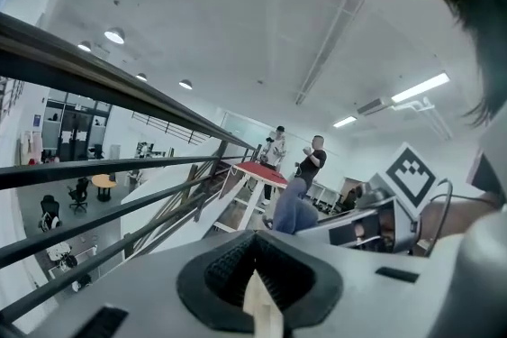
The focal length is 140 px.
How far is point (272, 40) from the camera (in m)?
2.680
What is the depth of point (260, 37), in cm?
269.3
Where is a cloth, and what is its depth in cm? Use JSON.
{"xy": [294, 214], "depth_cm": 14.9}
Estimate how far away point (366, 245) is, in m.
0.128
